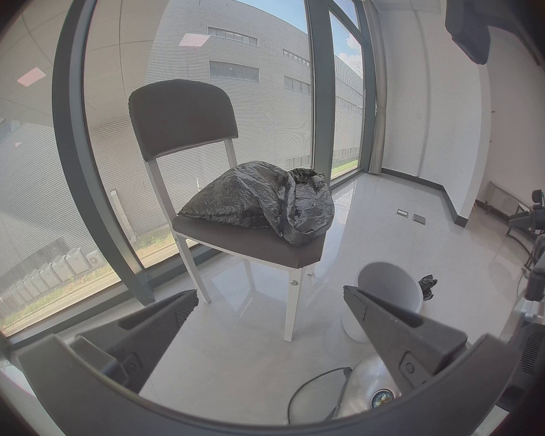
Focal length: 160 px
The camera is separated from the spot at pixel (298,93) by 97.3cm.
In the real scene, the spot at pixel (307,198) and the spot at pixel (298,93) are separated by 106.8cm, point to point.
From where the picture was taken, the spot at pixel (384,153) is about 222.6cm away.
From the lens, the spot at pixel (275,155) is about 104.0cm away.
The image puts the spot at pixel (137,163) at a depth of 49.6cm.
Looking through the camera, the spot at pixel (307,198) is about 38.1cm away.
